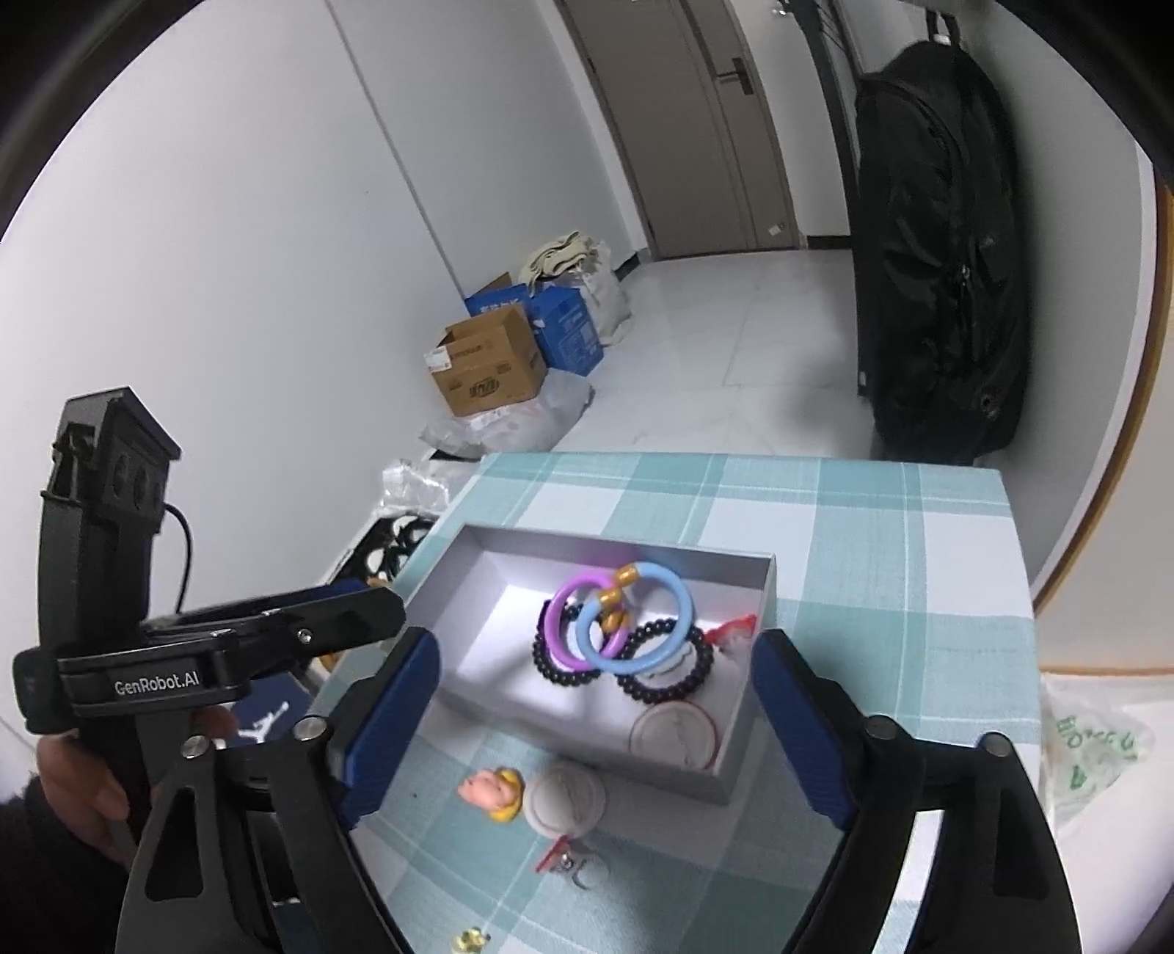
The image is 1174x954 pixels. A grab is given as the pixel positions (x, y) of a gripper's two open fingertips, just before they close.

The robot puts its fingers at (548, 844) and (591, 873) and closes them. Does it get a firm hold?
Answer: Yes

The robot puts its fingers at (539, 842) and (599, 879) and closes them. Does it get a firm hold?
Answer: Yes

